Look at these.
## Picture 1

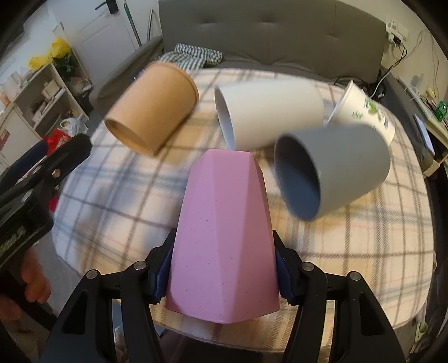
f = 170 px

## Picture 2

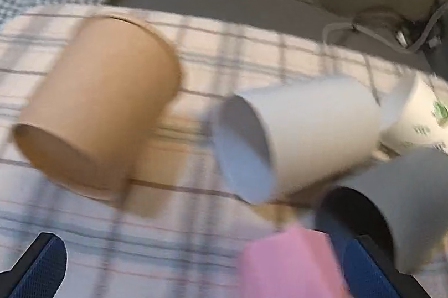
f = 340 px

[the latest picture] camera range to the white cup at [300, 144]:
183 mm
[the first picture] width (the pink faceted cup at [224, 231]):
53 mm
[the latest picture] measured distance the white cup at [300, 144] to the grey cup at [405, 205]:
69 mm
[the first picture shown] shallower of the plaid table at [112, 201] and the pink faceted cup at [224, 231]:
the pink faceted cup
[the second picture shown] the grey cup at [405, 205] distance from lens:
157 mm
